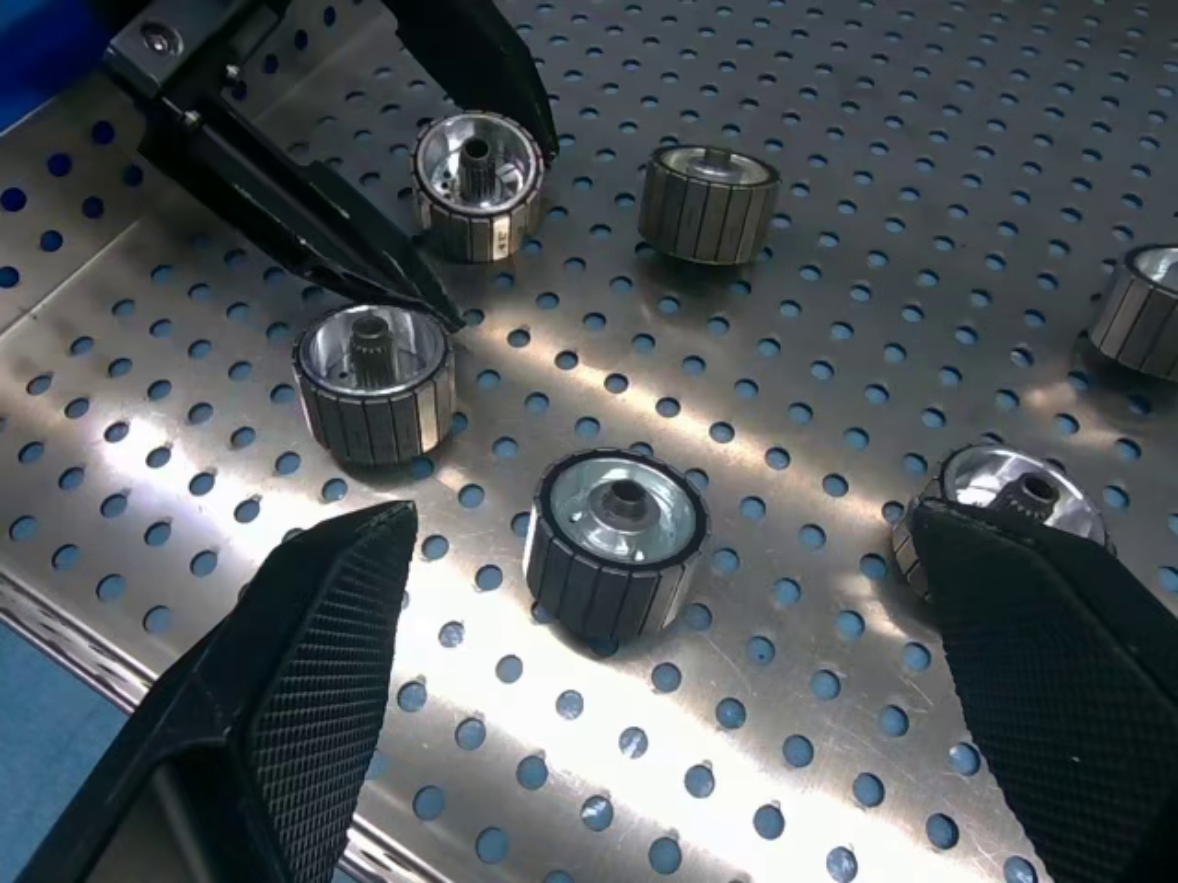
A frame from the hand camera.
Q: For my lab report, what is the width of the metal roller at (709, 197)? Report lengths in centimetres. Answer in JSON.
A: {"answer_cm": 4.2}
Q: Find the depth of the perforated steel tray. Report lengths in centimetres. Answer in JSON.
A: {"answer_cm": 28.6}
